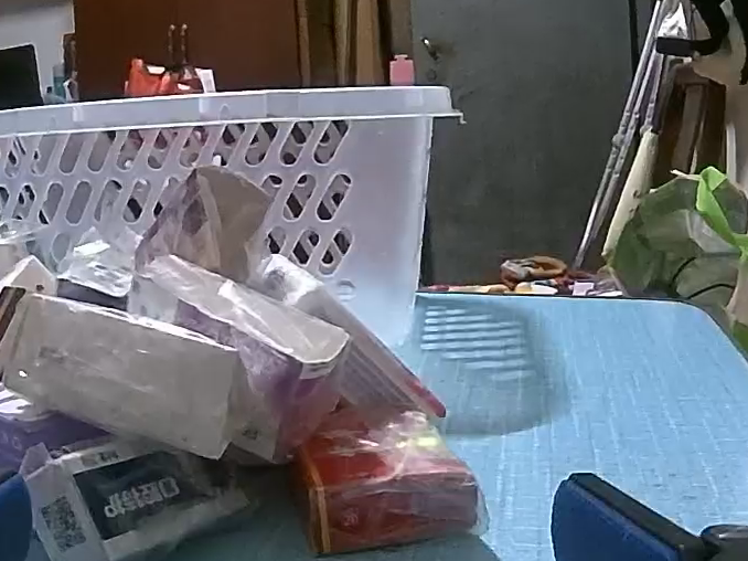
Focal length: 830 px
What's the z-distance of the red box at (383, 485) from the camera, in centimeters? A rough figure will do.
22 centimeters
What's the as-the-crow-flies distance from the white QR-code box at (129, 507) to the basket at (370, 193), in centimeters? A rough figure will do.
22 centimeters
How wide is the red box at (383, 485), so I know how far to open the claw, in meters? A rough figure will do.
0.05 meters
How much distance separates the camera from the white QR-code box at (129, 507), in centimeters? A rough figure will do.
21 centimeters
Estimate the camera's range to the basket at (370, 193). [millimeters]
385 millimeters
